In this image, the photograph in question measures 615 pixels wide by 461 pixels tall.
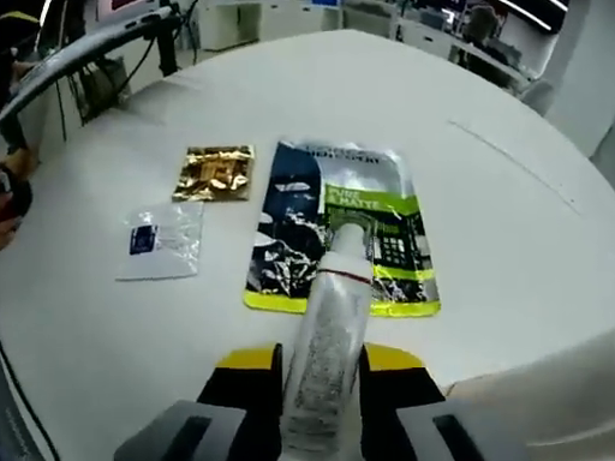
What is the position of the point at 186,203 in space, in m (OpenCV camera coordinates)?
(-0.092, -0.021, 0.179)

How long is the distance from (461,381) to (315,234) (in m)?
0.136

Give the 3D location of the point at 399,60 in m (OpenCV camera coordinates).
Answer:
(0.218, -0.419, 0.493)

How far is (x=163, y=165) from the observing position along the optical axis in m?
0.205

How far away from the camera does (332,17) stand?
5.279 feet

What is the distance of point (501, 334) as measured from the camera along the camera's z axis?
0.430 feet

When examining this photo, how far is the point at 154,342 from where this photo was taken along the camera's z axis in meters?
0.118

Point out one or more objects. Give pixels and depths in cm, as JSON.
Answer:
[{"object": "dark label", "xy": [141, 239], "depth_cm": 15.7}, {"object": "flat dark-and-green pouch", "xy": [290, 221], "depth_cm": 17.2}, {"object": "small gold sachet", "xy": [215, 172], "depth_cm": 19.9}, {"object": "white tube", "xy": [328, 341], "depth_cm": 10.4}]

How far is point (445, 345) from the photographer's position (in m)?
0.129

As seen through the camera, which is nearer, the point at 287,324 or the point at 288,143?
the point at 287,324

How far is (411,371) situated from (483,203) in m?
0.204

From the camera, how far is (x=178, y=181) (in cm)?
19.2

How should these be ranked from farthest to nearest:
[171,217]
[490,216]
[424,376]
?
[490,216], [171,217], [424,376]

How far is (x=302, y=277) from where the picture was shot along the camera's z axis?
14.9 cm

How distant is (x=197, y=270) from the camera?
5.84 inches

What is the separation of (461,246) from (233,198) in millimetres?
180

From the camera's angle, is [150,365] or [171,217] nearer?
[150,365]
